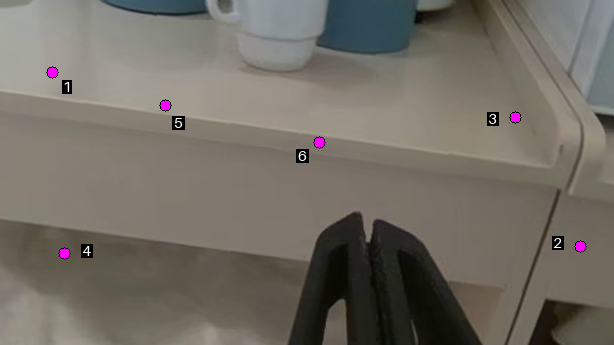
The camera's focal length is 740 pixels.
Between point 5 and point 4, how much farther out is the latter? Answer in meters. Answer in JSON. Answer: {"answer_m": 0.297}
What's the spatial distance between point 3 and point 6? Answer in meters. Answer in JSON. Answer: {"answer_m": 0.165}
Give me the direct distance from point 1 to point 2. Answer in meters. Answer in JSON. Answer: {"answer_m": 0.397}
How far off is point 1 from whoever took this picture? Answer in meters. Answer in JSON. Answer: {"answer_m": 0.543}
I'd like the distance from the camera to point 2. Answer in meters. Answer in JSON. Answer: {"answer_m": 0.526}
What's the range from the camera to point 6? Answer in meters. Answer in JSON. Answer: {"answer_m": 0.501}
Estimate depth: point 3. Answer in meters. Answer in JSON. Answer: {"answer_m": 0.569}
